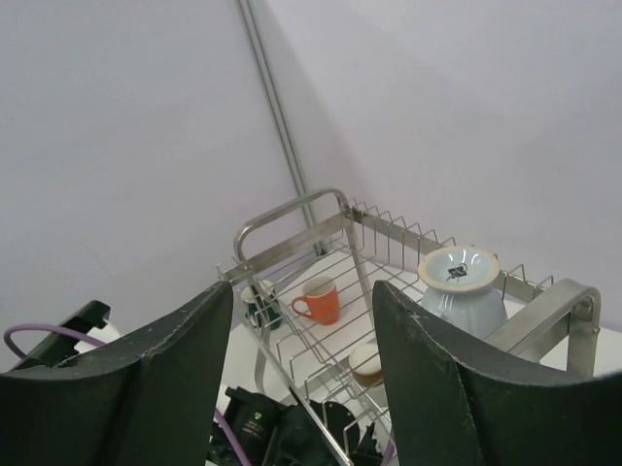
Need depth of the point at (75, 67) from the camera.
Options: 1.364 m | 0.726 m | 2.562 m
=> 0.726 m
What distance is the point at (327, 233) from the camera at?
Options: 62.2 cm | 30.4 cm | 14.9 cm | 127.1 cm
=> 62.2 cm
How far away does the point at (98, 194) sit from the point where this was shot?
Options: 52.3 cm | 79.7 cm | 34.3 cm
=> 79.7 cm
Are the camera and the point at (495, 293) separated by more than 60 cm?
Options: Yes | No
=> No
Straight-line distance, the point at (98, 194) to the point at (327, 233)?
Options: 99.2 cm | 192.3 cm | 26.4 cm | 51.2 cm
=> 51.2 cm
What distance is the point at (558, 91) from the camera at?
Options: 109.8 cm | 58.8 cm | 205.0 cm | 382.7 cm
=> 58.8 cm
